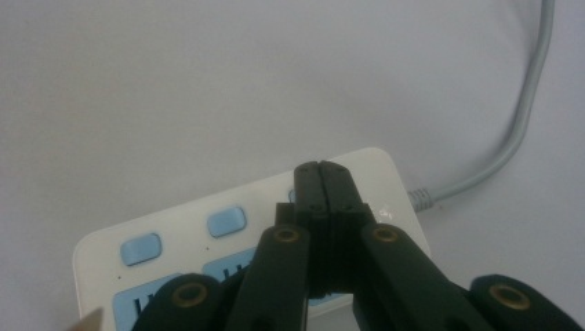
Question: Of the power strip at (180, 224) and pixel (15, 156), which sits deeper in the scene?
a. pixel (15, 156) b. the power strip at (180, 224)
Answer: a.

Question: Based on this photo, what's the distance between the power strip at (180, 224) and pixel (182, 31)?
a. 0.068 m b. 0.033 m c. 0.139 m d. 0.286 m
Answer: c.

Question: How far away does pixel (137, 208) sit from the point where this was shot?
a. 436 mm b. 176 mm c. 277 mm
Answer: b.

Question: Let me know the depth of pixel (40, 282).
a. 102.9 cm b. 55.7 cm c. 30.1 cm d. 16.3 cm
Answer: d.

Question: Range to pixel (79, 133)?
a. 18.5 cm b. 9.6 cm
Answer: a.

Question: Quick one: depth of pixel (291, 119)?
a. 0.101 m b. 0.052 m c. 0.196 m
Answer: c.

